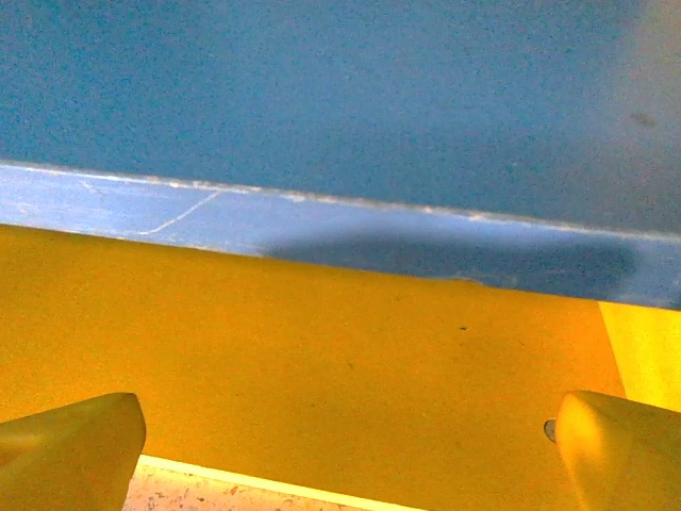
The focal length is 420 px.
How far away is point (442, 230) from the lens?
50 mm

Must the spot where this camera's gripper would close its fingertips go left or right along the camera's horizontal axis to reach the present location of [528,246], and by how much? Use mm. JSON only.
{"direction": "right", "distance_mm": 21}

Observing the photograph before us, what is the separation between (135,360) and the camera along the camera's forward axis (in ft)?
0.588

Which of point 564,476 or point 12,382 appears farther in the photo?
point 12,382

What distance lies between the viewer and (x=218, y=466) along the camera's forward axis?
0.151m

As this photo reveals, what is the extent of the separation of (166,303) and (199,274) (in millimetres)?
22

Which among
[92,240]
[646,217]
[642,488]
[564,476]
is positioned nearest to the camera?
[646,217]

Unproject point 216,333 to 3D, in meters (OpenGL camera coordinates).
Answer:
(-0.057, -0.033, -0.188)

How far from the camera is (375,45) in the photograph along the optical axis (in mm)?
76

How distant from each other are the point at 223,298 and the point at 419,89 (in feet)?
0.518

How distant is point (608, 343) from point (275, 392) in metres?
0.147

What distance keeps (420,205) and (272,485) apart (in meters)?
0.139

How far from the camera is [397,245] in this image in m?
0.053

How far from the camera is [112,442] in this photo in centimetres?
8.2

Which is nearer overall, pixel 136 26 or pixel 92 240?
pixel 136 26

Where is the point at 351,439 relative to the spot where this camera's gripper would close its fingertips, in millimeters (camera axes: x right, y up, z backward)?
(2, -33, -64)

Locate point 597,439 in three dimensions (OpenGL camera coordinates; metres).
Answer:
(0.049, -0.034, -0.079)

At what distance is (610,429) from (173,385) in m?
0.154

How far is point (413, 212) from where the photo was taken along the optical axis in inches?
1.93

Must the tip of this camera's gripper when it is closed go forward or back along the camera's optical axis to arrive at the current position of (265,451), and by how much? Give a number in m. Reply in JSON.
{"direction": "forward", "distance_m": 0.061}

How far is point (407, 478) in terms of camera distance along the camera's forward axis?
148mm

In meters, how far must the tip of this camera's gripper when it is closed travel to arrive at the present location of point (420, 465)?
0.076

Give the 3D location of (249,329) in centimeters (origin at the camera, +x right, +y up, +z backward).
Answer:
(-4.2, -3.2, -18.9)

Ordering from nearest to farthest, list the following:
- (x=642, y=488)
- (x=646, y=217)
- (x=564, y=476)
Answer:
(x=646, y=217) < (x=642, y=488) < (x=564, y=476)

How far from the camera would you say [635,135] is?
0.058 metres

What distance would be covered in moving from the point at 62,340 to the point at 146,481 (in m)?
0.077

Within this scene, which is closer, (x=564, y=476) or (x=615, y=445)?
(x=615, y=445)
